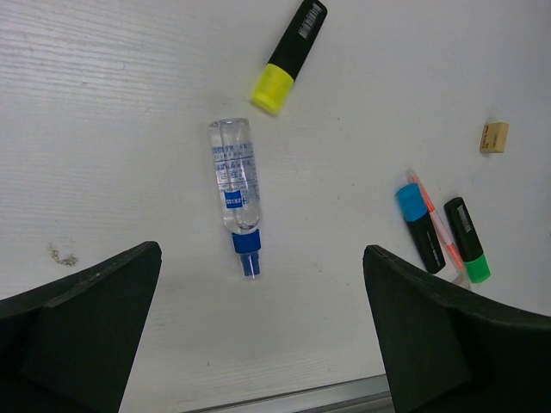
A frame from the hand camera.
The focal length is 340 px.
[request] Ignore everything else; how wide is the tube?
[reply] 30 millimetres
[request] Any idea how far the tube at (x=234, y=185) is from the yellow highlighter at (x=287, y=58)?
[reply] 116 millimetres
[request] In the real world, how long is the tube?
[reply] 128 millimetres
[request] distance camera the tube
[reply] 258 millimetres
